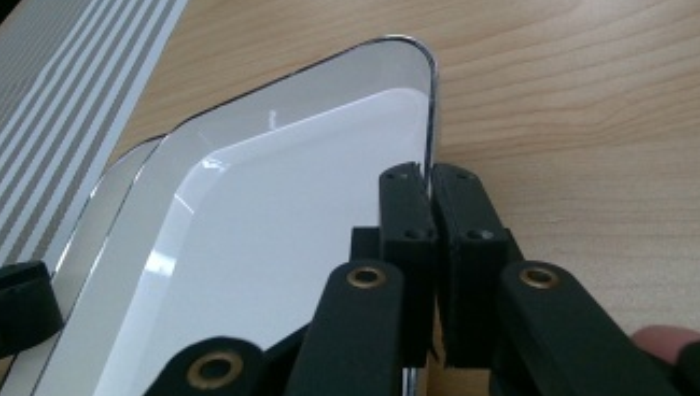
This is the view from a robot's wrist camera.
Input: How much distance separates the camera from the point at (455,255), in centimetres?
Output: 7.6
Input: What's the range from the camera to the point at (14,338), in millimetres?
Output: 185
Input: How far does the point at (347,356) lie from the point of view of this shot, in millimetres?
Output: 56
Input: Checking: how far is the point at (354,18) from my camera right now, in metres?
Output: 0.253
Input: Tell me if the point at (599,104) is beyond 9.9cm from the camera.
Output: yep
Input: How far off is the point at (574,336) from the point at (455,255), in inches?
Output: 0.9
